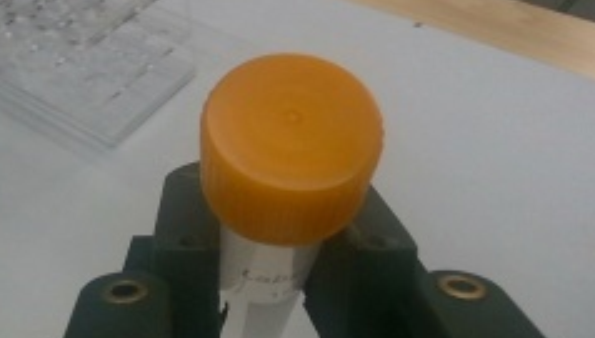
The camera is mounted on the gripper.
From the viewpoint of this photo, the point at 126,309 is 3 inches away.
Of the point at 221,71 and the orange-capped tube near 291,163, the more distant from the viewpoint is the point at 221,71.
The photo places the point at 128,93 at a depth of 13 inches.
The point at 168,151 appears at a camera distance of 12 inches.
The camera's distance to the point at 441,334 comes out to 3 inches.
